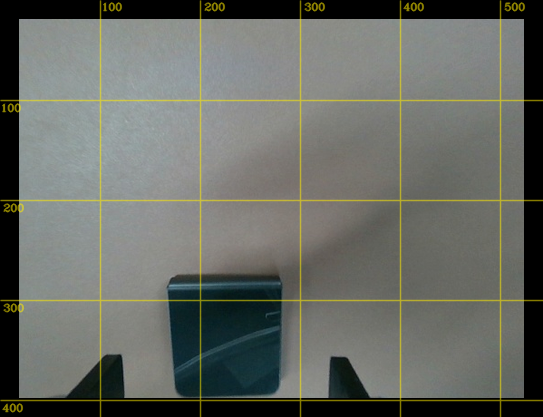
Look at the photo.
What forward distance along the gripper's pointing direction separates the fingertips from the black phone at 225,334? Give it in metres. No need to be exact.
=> The remaining forward travel before the fingers are even with the black phone at 225,334 is 0.06 m.
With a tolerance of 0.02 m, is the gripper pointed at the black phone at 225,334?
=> Yes.
